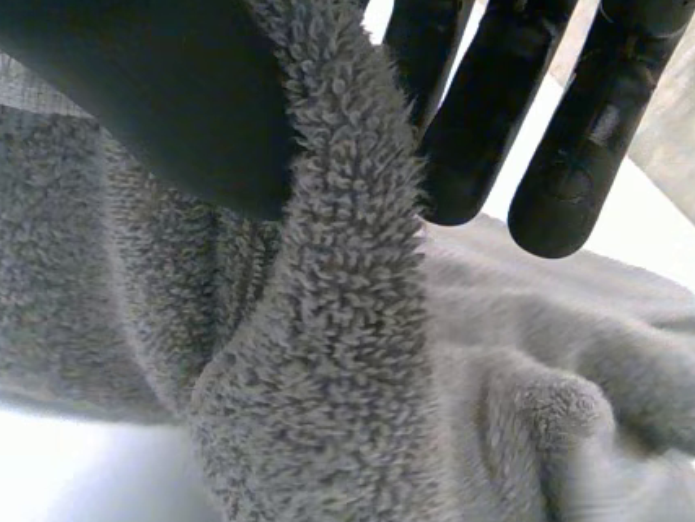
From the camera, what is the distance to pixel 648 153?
2.091 ft

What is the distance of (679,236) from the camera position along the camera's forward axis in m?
0.59

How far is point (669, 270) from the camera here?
53.0 centimetres

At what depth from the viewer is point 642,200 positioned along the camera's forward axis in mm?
597
